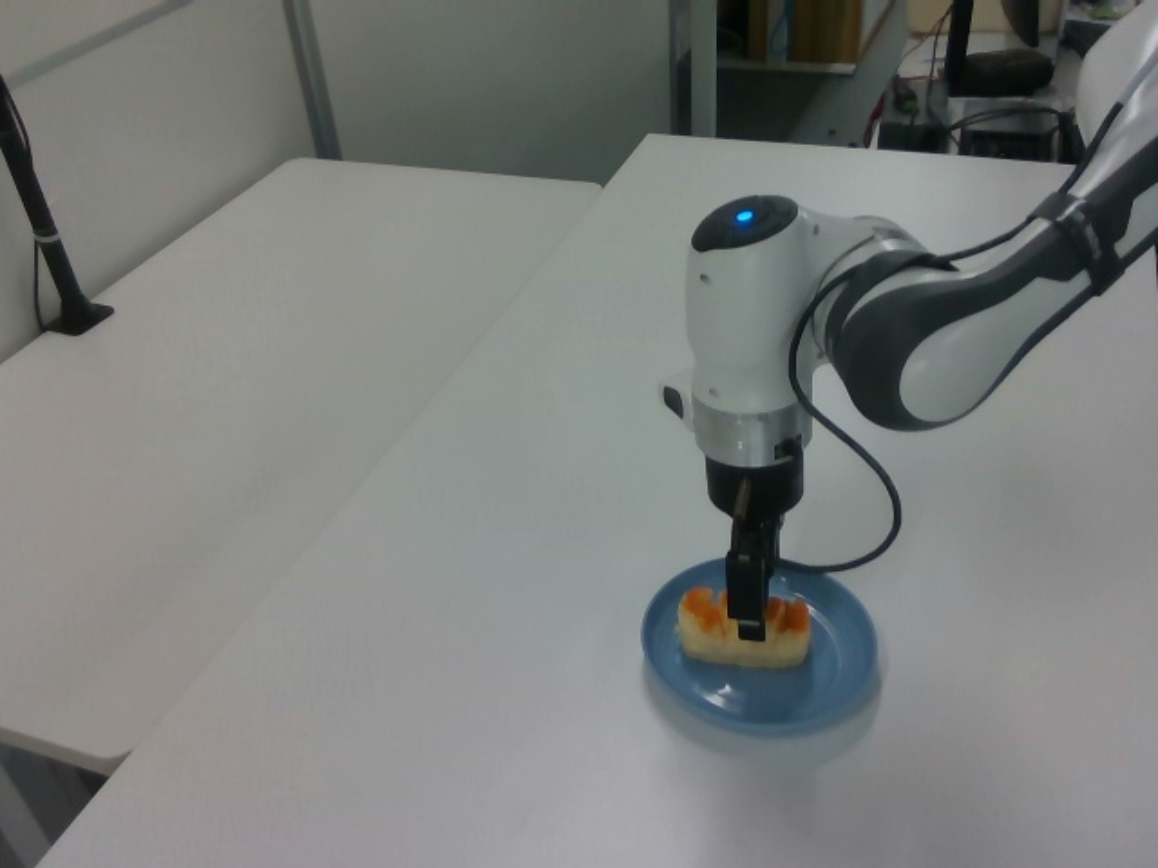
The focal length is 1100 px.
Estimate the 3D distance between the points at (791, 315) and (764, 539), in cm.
19.4
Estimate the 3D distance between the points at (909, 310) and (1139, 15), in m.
0.26
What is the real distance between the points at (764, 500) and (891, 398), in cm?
16.3
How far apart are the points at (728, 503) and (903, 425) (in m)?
0.17
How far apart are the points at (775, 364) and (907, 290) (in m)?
0.10
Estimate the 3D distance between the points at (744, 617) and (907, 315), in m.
0.28
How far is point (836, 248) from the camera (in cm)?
73.5
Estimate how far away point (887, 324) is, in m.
0.67
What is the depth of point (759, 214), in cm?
71.9
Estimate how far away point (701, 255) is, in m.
0.72
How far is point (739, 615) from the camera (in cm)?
83.7
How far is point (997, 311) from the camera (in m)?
0.66
